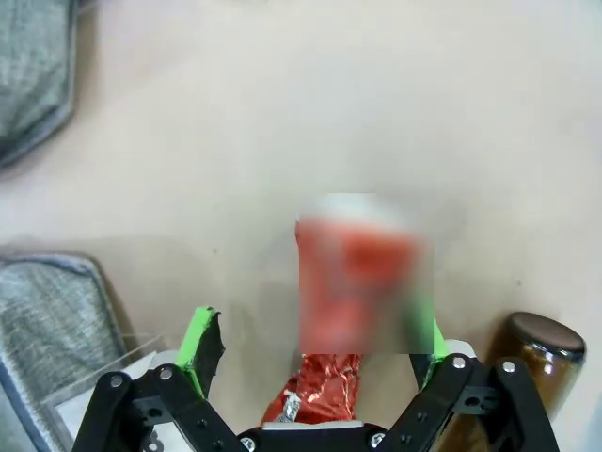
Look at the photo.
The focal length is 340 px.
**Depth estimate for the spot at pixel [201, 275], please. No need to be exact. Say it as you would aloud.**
seventeen centimetres

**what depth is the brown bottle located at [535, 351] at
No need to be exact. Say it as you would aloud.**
twelve centimetres

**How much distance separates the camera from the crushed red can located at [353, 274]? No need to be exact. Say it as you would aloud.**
eleven centimetres

